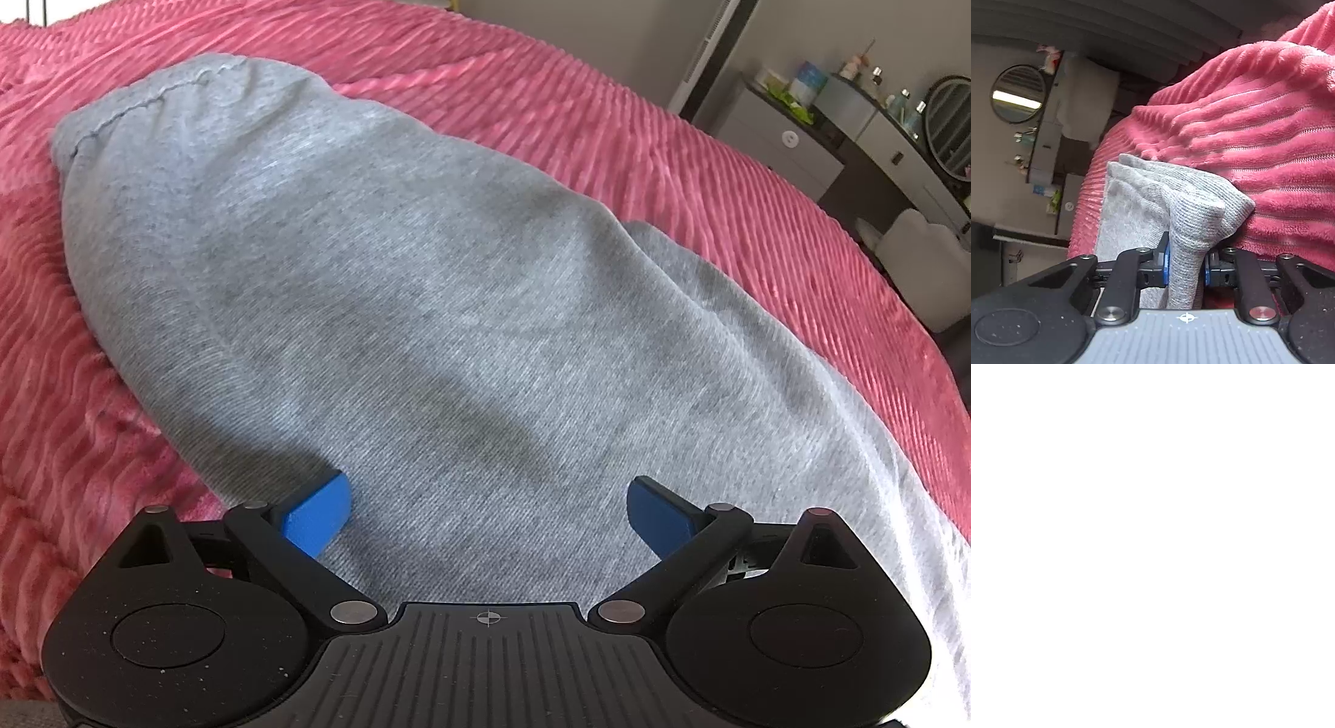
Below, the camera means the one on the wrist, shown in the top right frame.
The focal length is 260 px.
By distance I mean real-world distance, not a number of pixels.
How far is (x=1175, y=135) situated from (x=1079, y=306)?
0.576ft

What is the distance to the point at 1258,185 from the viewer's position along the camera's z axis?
0.117 m

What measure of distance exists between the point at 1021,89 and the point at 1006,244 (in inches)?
50.93

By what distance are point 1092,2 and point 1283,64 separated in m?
1.188

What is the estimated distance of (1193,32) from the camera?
3.373 feet

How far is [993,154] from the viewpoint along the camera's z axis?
1.803 m

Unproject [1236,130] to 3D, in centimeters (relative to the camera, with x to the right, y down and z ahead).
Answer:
(4.8, -3.0, 14.2)

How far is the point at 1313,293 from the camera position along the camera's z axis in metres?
0.057

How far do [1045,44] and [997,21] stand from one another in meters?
0.413

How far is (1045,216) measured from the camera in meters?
1.987

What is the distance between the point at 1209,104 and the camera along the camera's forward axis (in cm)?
16.9

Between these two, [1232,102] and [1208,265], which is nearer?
[1208,265]

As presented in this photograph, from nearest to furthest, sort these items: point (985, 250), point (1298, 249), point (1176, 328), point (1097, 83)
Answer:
1. point (1176, 328)
2. point (1298, 249)
3. point (1097, 83)
4. point (985, 250)

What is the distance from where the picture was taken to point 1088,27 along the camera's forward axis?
124.9 cm

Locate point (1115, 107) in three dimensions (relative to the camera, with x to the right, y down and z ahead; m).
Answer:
(-0.243, -0.466, 1.578)

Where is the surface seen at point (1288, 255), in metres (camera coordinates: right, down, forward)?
(0.050, 0.029, 0.086)

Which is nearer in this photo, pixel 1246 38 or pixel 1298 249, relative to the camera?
pixel 1298 249

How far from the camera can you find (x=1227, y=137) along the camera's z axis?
14.7 centimetres

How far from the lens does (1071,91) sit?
1321mm

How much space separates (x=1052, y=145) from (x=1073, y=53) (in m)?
0.596

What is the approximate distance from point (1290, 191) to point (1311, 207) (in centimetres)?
1.3

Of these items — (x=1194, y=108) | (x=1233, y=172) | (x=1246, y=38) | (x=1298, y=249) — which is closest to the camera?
(x=1298, y=249)

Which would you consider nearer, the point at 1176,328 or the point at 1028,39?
the point at 1176,328
